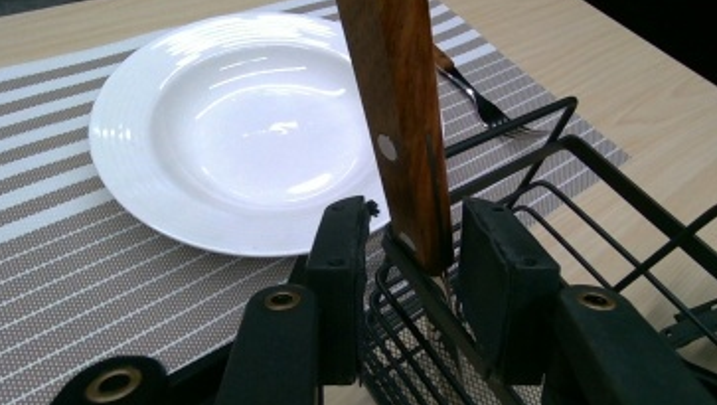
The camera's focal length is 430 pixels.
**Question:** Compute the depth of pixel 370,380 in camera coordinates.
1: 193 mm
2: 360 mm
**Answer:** 1

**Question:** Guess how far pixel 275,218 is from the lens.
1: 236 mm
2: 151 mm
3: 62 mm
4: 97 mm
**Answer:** 1

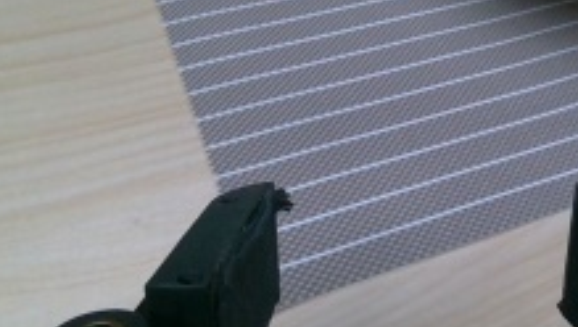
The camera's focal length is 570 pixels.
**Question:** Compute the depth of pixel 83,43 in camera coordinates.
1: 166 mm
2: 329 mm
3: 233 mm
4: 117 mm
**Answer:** 3

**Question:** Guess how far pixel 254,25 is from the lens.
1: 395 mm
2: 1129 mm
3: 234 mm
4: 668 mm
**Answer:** 3

